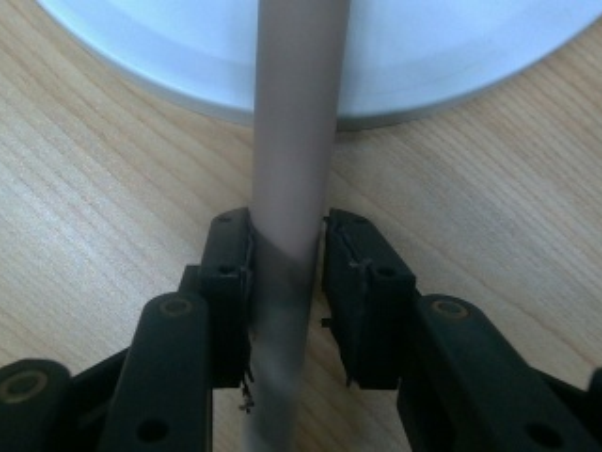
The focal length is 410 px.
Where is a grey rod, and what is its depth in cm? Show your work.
Pixel: (292, 189)
Opposite edges: (251, 222), (320, 227)
Size in the image = √((320 − 251)² + (227 − 222)²) = 69 px
Real size ≈ 1.4 cm
Depth = focal length × real size ÷ size in the image = 410 × 1.4 ÷ 69 = 8.3 cm
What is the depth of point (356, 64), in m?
0.105
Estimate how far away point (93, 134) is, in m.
0.118
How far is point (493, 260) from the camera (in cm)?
11.5
